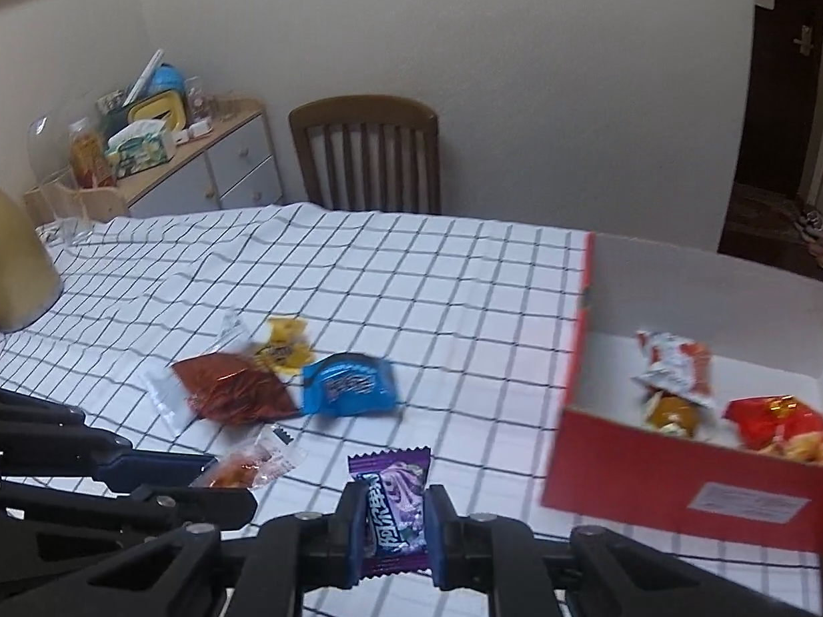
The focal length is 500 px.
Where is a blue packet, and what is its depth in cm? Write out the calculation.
Pixel: (345, 383)
Edges: (349, 353), (349, 415)
Span in pixels = 415 - 353 = 62 px
True span ~ 5.1 cm
Distance = focal length * true span / span in pixels = 500 * 5.1 / 62 = 41.1 cm
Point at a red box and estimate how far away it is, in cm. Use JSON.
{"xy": [778, 332], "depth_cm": 36.1}
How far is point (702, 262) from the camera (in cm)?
35.8
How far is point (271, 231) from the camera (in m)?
0.66
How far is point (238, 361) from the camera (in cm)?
39.8
